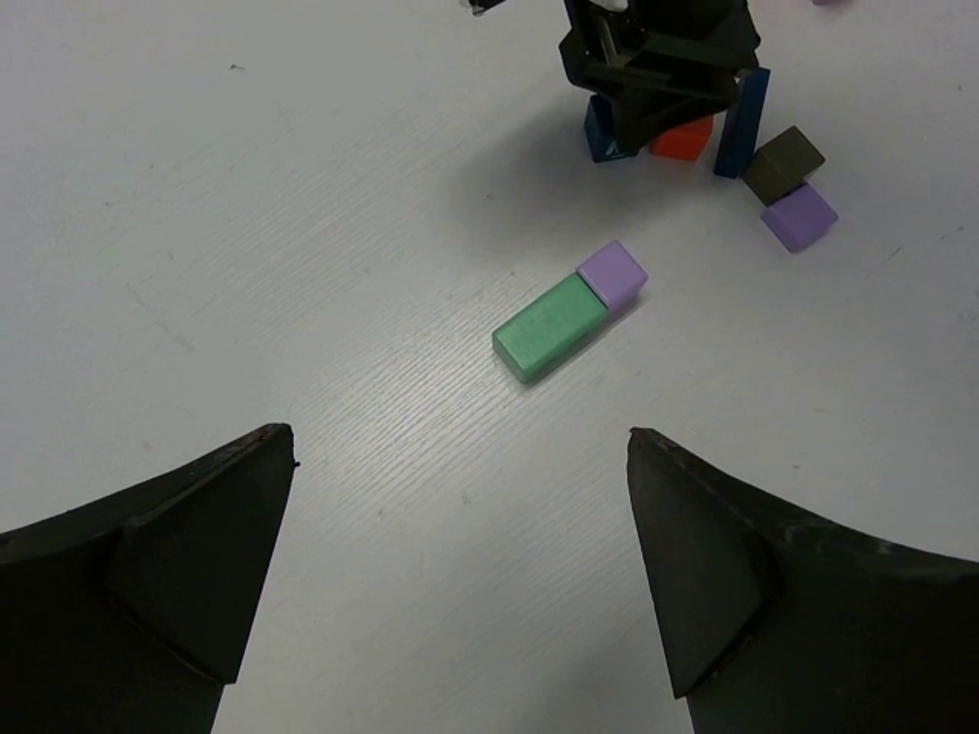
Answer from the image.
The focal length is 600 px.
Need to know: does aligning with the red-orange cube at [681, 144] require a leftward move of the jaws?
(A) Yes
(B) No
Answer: B
